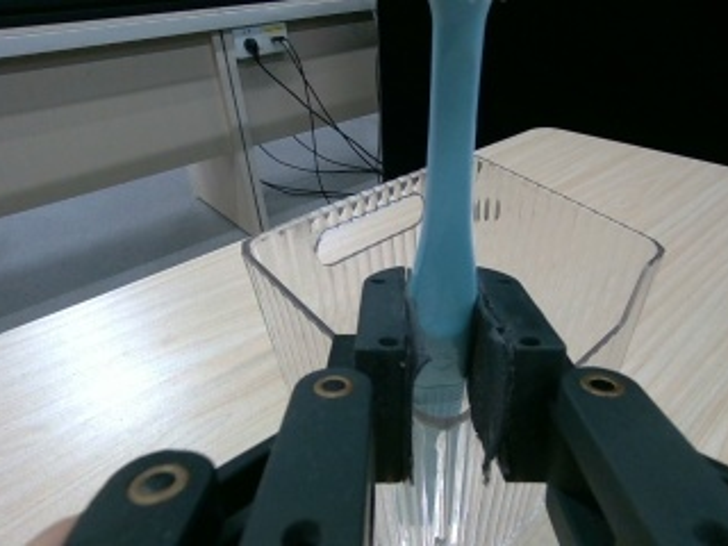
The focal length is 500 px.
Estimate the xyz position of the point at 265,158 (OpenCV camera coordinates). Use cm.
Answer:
(-40.9, -48.0, 209.7)

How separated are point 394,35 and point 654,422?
1.373 m

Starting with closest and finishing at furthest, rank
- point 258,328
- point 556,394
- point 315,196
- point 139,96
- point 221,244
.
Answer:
point 556,394 → point 258,328 → point 139,96 → point 221,244 → point 315,196

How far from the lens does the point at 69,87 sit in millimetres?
1224

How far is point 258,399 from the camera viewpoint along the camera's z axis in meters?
0.261

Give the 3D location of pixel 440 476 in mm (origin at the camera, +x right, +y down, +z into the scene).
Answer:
(15, 41, 98)

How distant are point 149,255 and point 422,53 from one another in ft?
3.685

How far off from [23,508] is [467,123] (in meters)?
0.248

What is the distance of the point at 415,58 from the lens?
131.2cm

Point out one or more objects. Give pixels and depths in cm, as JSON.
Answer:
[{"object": "thin light blue plastic stick", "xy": [447, 194], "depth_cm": 8.7}]

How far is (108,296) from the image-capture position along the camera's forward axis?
358 mm

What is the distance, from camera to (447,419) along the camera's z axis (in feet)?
0.302

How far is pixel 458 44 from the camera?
0.081 meters

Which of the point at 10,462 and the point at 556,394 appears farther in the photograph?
the point at 10,462

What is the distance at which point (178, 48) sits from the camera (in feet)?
4.341

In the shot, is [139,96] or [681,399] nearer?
[681,399]

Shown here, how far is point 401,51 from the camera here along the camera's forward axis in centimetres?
130.4

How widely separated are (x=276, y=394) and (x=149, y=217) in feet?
6.337
